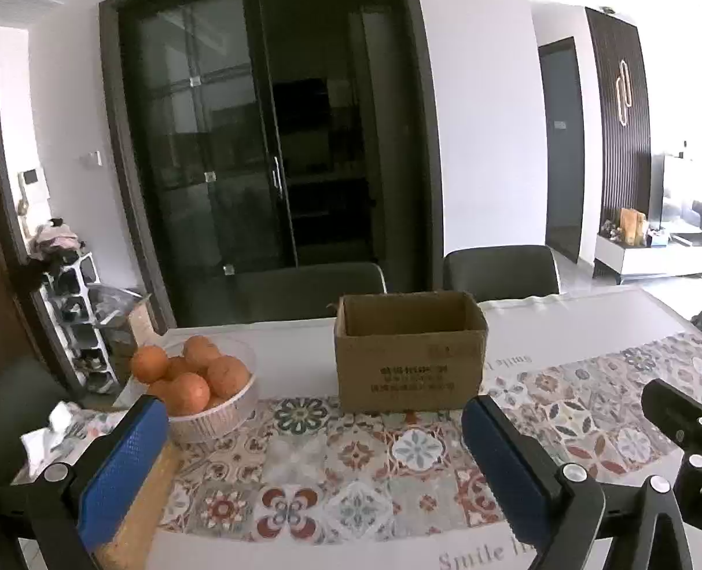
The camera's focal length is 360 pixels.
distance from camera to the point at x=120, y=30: 123.9 cm.
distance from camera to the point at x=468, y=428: 10.9 cm.
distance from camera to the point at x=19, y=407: 53.4 cm.
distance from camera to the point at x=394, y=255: 198.1 cm.
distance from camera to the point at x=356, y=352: 52.7 cm.
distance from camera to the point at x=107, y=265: 166.8 cm.
